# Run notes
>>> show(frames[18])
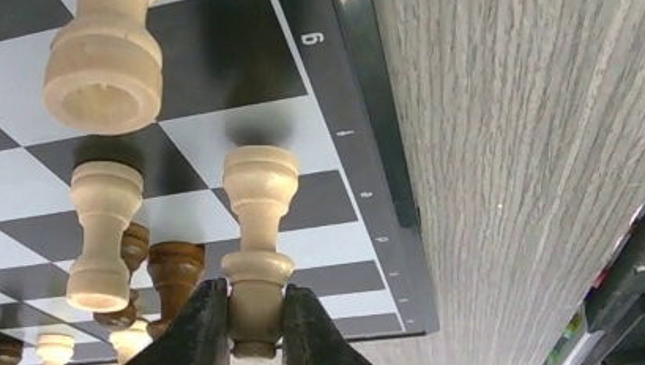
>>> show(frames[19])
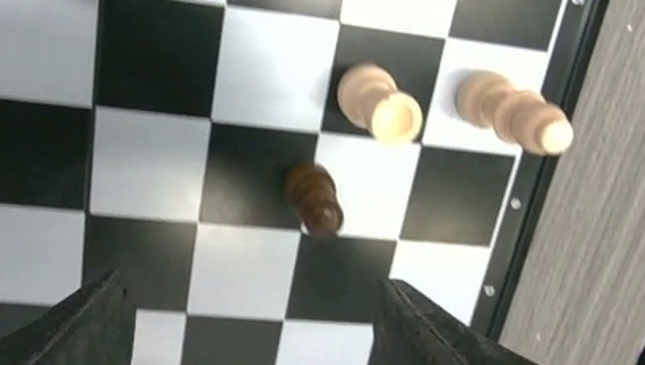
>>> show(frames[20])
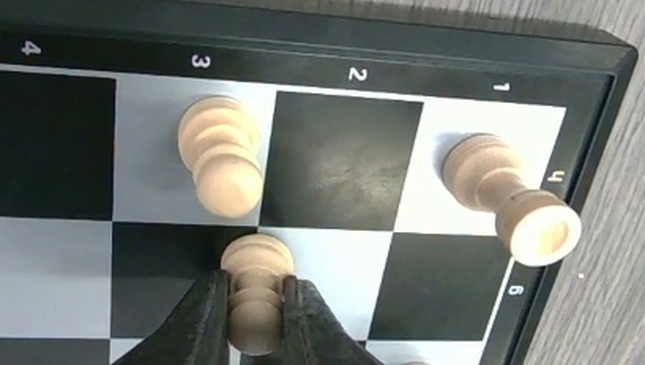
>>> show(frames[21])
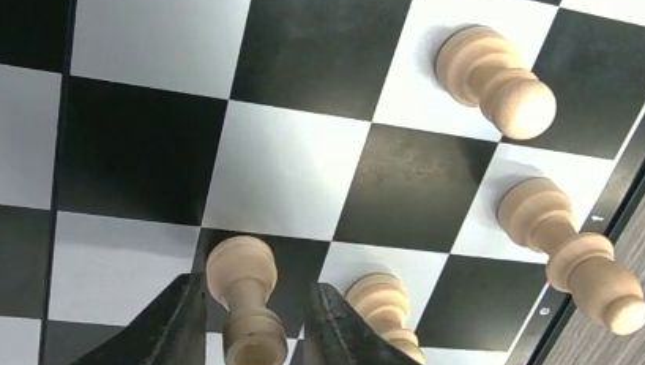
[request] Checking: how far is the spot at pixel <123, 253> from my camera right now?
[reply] Looking through the camera, the spot at pixel <123, 253> is about 15.3 cm away.
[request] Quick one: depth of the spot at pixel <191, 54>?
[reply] The image puts the spot at pixel <191, 54> at a depth of 13.3 cm.
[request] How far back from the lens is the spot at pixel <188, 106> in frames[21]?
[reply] Seen from the camera, the spot at pixel <188, 106> in frames[21] lies at a depth of 13.8 cm.
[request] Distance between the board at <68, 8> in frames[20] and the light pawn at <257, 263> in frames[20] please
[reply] The distance from the board at <68, 8> in frames[20] to the light pawn at <257, 263> in frames[20] is 6.4 cm.
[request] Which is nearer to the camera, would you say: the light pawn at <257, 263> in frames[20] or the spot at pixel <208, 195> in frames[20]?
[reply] From the camera's viewpoint, the closer of the light pawn at <257, 263> in frames[20] and the spot at pixel <208, 195> in frames[20] is the spot at pixel <208, 195> in frames[20].
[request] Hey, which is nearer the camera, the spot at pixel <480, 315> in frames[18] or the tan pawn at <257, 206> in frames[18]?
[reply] Of the tan pawn at <257, 206> in frames[18] and the spot at pixel <480, 315> in frames[18], the one nearer the lens is the tan pawn at <257, 206> in frames[18].
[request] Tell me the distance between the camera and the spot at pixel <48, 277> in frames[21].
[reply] The spot at pixel <48, 277> in frames[21] sits 15.2 cm from the camera.
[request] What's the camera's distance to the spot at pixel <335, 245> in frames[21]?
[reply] The distance from the camera to the spot at pixel <335, 245> in frames[21] is 16.5 cm.
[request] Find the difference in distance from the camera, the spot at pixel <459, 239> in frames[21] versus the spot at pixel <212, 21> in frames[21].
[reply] The depth of the spot at pixel <459, 239> in frames[21] exceeds that of the spot at pixel <212, 21> in frames[21] by 4.2 cm.
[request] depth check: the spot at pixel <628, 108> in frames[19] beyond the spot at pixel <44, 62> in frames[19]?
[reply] yes
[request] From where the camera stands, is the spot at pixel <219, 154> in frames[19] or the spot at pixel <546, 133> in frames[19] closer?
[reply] Comparing how far the spot at pixel <219, 154> in frames[19] and the spot at pixel <546, 133> in frames[19] are from the camera, the nearer is the spot at pixel <546, 133> in frames[19].
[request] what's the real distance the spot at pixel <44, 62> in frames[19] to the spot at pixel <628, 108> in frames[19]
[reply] Measured point to point, the spot at pixel <44, 62> in frames[19] and the spot at pixel <628, 108> in frames[19] are 18.7 cm apart.
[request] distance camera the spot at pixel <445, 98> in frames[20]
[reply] Along the camera's viewing axis, the spot at pixel <445, 98> in frames[20] is 14.7 cm out.
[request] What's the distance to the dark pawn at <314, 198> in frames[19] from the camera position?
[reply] From the look of it, the dark pawn at <314, 198> in frames[19] is 18.6 cm from the camera.
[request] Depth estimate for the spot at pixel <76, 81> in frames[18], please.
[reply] Along the camera's viewing axis, the spot at pixel <76, 81> in frames[18] is 7.4 cm out.
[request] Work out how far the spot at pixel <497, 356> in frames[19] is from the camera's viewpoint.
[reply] The spot at pixel <497, 356> in frames[19] has a depth from the camera of 9.9 cm.
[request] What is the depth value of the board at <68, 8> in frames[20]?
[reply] The board at <68, 8> in frames[20] is at a depth of 12.3 cm.
